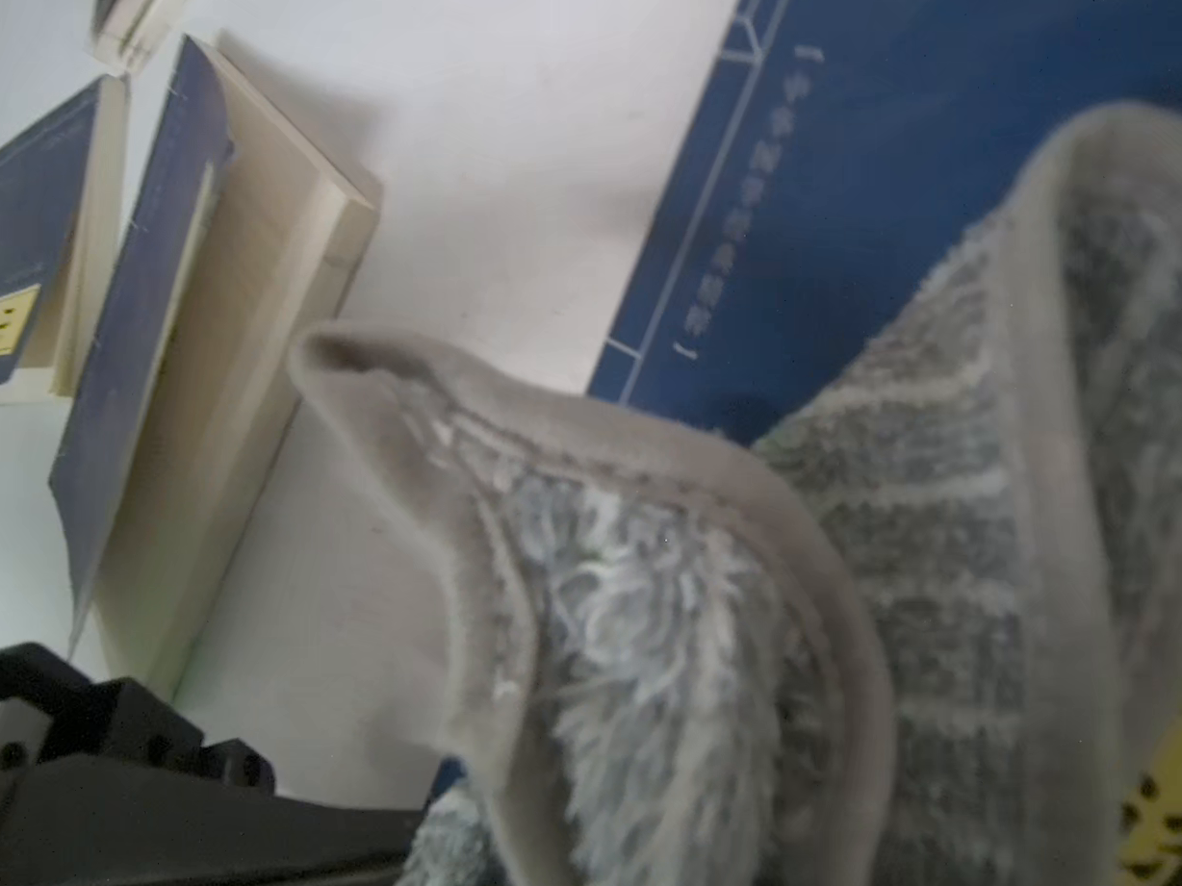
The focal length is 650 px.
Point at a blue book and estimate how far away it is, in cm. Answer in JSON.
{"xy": [189, 158], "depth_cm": 20.6}
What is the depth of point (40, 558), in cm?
29.3
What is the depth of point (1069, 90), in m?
0.086
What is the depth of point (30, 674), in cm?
10.5
